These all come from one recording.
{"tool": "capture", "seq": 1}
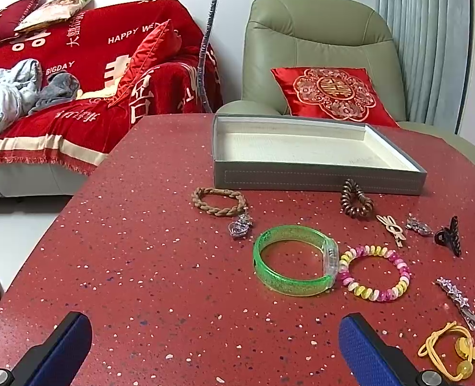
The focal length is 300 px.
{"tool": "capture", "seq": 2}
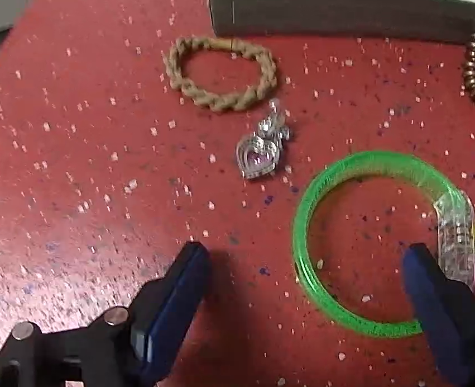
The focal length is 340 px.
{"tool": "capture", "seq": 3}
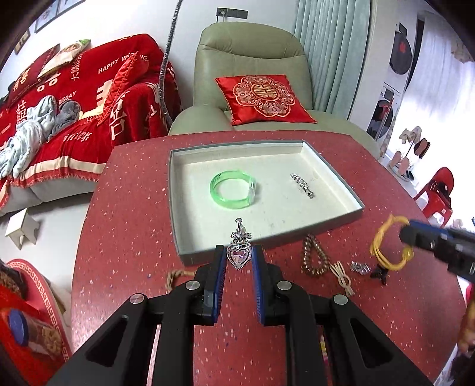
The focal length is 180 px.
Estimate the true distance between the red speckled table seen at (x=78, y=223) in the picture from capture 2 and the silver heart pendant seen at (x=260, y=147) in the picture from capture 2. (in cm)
about 8.8 centimetres
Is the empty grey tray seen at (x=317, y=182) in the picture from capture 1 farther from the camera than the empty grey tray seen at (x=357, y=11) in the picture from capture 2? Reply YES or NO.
YES
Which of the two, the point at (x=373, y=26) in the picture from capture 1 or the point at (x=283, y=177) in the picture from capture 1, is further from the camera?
the point at (x=373, y=26) in the picture from capture 1
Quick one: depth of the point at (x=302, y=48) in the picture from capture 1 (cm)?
about 119.8 centimetres
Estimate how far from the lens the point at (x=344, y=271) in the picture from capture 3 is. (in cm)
about 21.4 centimetres
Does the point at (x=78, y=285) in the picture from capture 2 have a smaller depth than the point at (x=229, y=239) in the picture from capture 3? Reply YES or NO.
YES
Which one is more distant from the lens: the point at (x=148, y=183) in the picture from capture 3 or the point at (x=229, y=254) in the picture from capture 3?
the point at (x=148, y=183) in the picture from capture 3
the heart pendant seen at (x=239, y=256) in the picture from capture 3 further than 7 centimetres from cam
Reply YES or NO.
YES
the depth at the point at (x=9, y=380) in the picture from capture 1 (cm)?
about 5.0 centimetres
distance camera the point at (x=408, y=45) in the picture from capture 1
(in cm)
about 120.9 centimetres
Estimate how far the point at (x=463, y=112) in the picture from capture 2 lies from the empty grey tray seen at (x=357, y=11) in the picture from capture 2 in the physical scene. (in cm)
about 8.1 centimetres
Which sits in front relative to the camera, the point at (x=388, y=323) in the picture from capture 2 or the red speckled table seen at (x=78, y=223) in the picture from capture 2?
the point at (x=388, y=323) in the picture from capture 2
